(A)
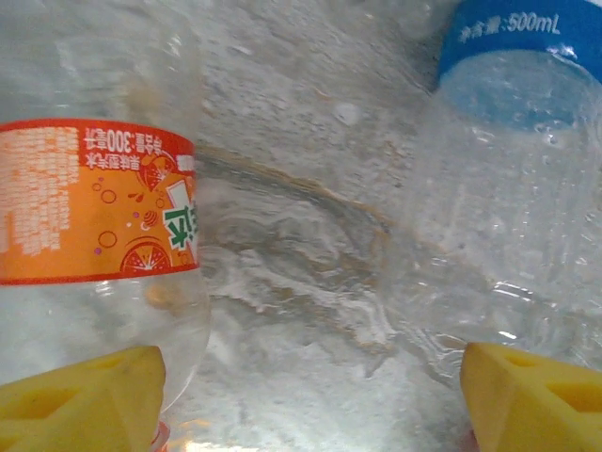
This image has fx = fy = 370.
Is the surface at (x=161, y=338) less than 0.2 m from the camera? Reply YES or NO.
YES.
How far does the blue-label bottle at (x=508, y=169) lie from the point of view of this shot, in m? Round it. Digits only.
0.18
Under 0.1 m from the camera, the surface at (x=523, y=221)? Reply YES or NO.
NO.
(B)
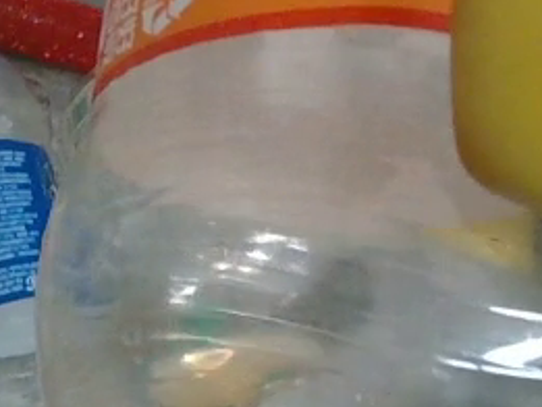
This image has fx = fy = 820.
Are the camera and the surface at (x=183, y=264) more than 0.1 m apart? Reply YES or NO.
NO.
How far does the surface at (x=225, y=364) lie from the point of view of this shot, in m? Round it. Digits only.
0.06
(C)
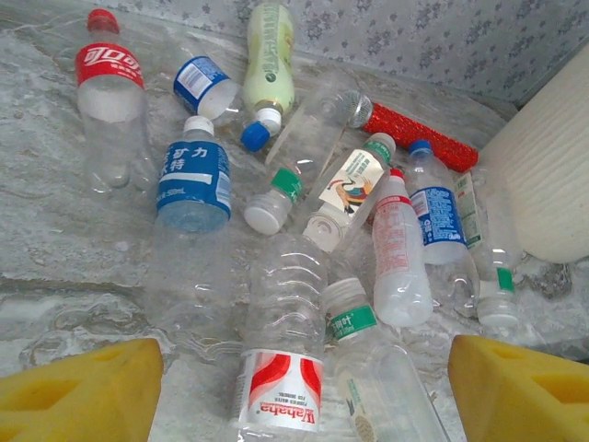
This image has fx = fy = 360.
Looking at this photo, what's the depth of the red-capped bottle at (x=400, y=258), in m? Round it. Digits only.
0.36
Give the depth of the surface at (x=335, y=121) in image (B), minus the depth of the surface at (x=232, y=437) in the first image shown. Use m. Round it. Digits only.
-0.09
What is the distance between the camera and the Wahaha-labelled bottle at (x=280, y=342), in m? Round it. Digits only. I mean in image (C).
0.27
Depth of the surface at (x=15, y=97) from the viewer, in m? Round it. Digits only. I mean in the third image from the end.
0.14
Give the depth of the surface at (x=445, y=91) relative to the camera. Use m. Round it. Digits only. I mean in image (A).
0.16
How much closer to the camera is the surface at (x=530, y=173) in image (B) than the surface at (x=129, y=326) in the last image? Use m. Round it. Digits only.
0.24
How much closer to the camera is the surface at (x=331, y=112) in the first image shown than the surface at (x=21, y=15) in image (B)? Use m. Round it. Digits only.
0.28
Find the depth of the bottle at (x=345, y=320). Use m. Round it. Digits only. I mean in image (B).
0.06
